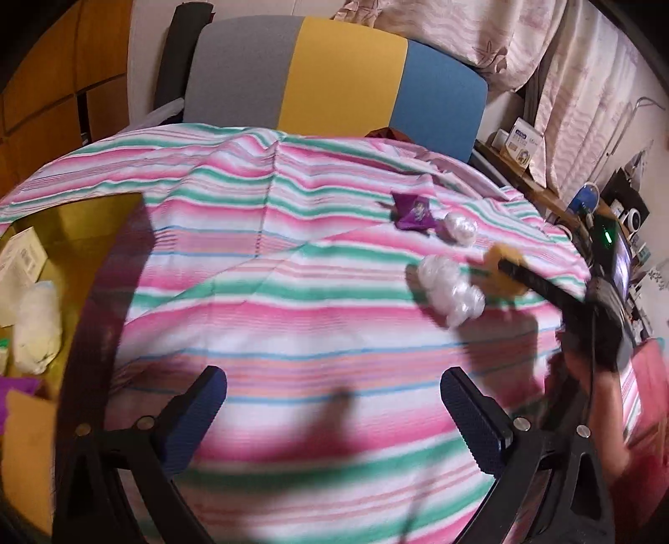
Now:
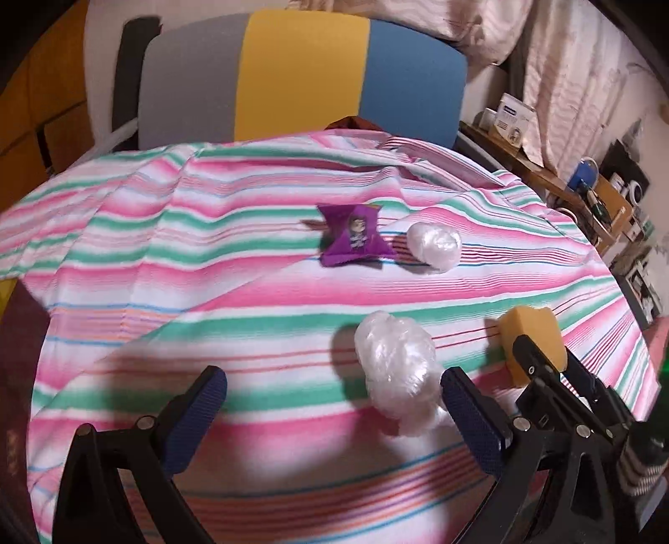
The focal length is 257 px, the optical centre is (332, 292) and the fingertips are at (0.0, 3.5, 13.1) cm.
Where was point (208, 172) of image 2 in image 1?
[292, 155]
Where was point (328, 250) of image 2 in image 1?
[400, 219]
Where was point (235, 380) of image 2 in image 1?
[354, 282]
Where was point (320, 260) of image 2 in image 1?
[395, 224]
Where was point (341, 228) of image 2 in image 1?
[409, 208]
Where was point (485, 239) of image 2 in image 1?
[491, 234]
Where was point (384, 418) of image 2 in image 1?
[437, 314]
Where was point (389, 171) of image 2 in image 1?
[427, 177]
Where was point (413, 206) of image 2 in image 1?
[443, 203]
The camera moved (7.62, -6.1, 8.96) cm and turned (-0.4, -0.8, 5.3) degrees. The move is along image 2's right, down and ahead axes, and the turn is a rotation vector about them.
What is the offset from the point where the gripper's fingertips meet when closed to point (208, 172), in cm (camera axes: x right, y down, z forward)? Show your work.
Same point in image 1: (292, 155)
Lens distortion: too large to triangulate
Estimated depth ≈ 25.7 cm
Right of the camera ≈ -14.9 cm
Down from the camera ≈ -14.4 cm
Offset = (right, down, depth) - fingertips = (-14.9, -14.4, 25.7) - (0.0, 3.5, 13.1) = (-14.9, -17.9, 12.6) cm
Would the fingertips close on that exact spot? no
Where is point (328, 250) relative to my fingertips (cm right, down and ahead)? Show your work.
Same point in image 1: (400, 219)
Lens distortion: too large to triangulate
Estimated depth ≈ 18.5 cm
Right of the camera = (x - centre x) · depth / focal length = (328 - 332) · 18.5 / 257 = -0.3 cm
Down from the camera = (y - centre y) · depth / focal length = (250 - 292) · 18.5 / 257 = -3.0 cm
Offset = (right, down, depth) - fingertips = (-0.3, -3.0, 18.5) - (0.0, 3.5, 13.1) = (-0.3, -6.5, 5.4) cm
Would the fingertips close on that exact spot? no
